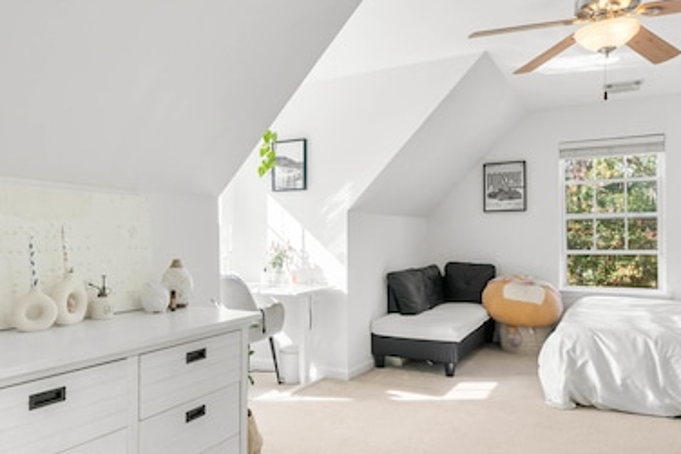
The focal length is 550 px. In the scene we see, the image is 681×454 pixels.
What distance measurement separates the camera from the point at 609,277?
19.0 ft

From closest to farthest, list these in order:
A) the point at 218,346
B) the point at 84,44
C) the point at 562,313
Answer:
the point at 84,44 → the point at 218,346 → the point at 562,313

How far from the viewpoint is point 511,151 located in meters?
6.04

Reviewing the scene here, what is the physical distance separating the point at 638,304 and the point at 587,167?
1550 millimetres

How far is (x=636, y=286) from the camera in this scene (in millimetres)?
5699

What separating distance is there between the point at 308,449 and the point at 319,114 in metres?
2.73

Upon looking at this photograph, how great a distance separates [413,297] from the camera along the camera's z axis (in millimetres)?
5076

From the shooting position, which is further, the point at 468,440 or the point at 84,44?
the point at 468,440

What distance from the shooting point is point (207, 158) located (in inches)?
105

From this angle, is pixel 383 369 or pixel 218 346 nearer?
pixel 218 346

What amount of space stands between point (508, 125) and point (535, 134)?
314mm

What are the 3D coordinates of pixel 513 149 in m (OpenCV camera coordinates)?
(1.79, -0.81, 6.03)

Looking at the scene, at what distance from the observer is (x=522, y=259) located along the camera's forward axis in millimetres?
5954

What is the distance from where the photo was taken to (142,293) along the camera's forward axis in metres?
2.36

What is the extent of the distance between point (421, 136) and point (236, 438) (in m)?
2.91

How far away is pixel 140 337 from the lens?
174cm

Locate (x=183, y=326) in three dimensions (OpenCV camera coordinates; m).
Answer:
(-0.58, 0.37, 1.95)

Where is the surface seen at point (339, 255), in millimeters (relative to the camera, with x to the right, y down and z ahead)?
(-22, 239, 4450)

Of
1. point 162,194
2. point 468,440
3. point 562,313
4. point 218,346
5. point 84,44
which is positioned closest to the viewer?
point 84,44

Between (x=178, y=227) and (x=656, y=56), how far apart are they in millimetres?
2793

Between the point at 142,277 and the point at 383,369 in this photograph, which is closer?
the point at 142,277

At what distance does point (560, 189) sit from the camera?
5881 millimetres

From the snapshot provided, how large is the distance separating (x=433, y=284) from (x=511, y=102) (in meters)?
1.89
